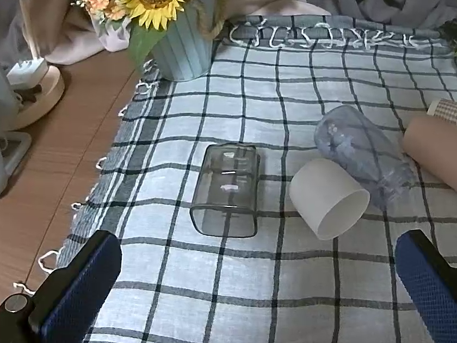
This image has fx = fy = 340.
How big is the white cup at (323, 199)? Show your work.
Physical size ~ 6.4 cm
Endpoints: (303, 219), (349, 174)
Size in the image = sqrt((349 - 303)**2 + (219 - 174)**2) = 64 px
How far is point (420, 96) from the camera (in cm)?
51.8
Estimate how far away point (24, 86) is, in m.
0.521
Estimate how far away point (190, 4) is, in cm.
45.8
